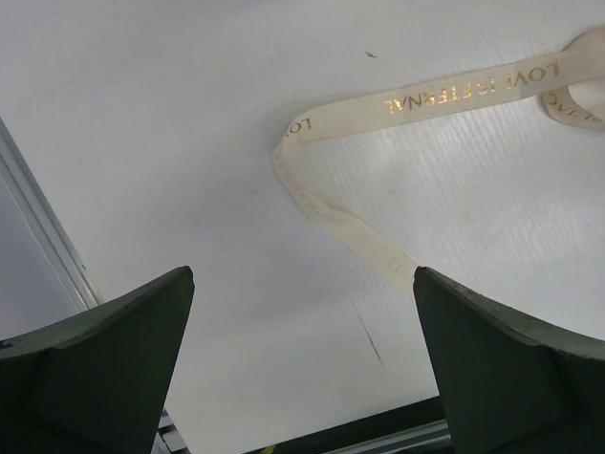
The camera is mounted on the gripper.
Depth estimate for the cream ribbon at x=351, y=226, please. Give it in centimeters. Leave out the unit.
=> 28.8
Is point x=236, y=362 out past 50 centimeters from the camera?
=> No.
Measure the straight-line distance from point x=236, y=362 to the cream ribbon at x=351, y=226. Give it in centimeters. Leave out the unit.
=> 16.0
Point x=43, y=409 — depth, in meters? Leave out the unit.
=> 0.065
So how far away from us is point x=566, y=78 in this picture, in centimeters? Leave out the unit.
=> 24.5
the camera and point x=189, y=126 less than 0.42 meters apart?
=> Yes.
